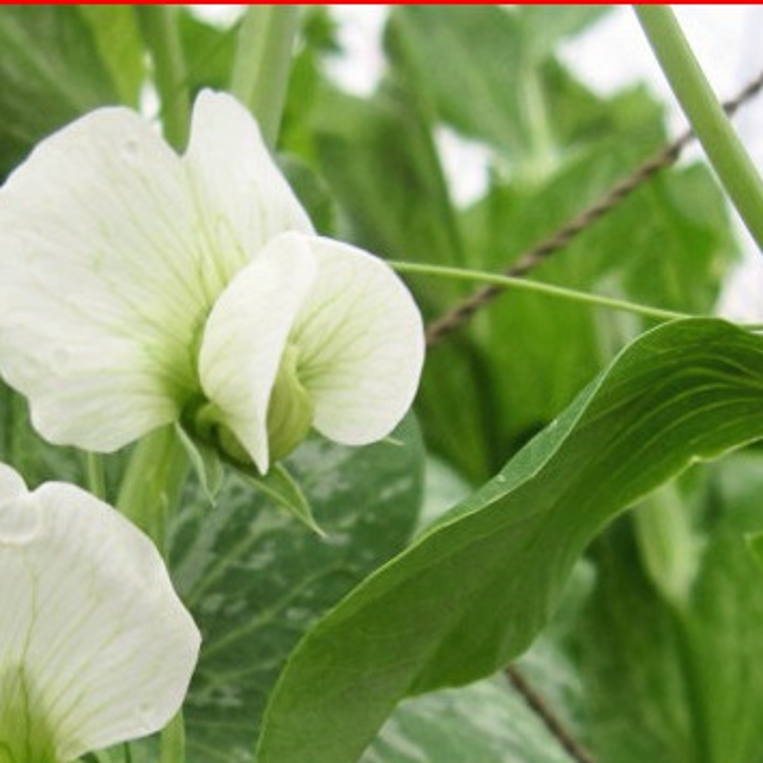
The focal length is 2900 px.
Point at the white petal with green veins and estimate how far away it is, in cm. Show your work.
Position in the image: (357, 344)
Edges: (351, 246), (366, 443)
Size in the image = √((366 − 351)² + (443 − 246)²) = 198 px
True size ≈ 1.3 cm
Distance = focal length × true size ÷ size in the image = 2900 × 1.3 ÷ 198 = 19.0 cm
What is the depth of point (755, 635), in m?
0.316
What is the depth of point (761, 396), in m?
0.211
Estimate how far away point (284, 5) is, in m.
0.241
